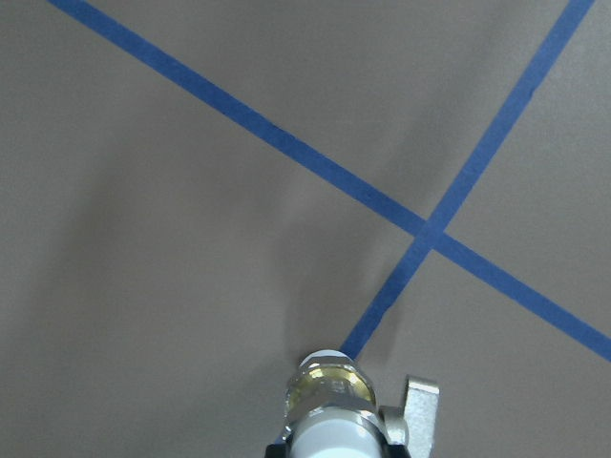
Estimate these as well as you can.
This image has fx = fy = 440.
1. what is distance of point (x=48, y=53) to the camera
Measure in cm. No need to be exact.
Close to 22 centimeters.
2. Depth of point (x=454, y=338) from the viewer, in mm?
Roughly 230 millimeters.
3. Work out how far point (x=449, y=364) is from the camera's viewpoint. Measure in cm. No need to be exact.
Roughly 23 centimeters from the viewpoint.
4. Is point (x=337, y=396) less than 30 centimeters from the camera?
yes
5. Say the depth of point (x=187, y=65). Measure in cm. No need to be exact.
I'd estimate 22 centimeters.
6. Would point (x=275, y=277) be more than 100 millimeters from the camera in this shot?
yes
